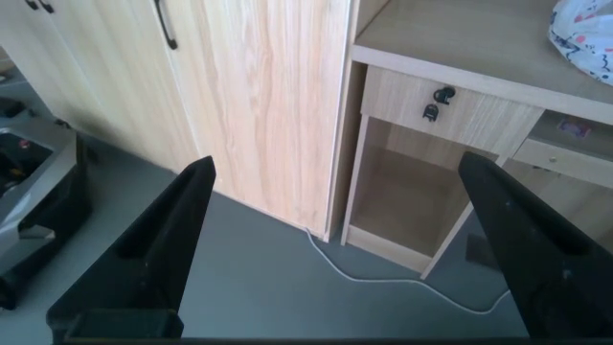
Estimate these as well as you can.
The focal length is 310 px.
1. Find the distance between the spot at (526, 22) and the camera.
It's roughly 61.3 cm from the lens.
2. Find the distance between the key at pixel (441, 101) and the camera.
It's roughly 54.0 cm from the lens.
3. Find the distance between the spot at (104, 194) and the camera.
It's roughly 112.6 cm from the lens.
4. Find the distance between the spot at (568, 86) and the camera.
It's roughly 47.4 cm from the lens.
